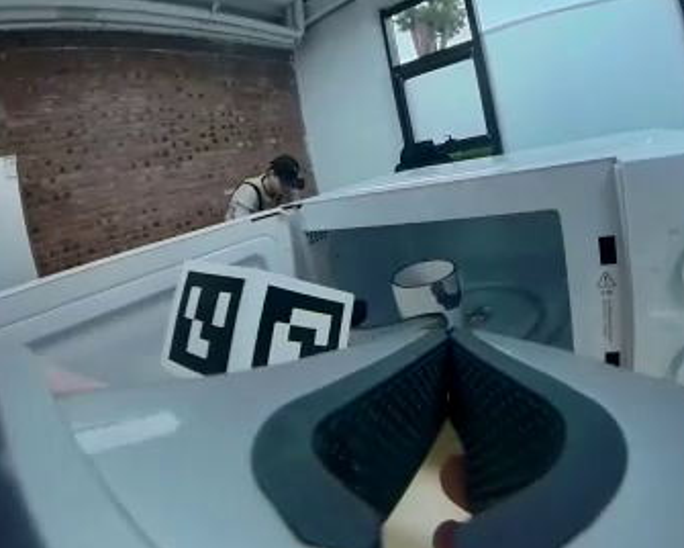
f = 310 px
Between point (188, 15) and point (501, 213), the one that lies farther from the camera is point (188, 15).
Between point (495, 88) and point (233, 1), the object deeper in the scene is point (233, 1).
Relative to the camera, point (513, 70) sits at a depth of 177 centimetres.
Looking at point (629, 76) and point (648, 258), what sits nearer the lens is point (648, 258).
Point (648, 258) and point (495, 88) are 253 centimetres apart.
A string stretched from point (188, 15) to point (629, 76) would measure 351 centimetres.
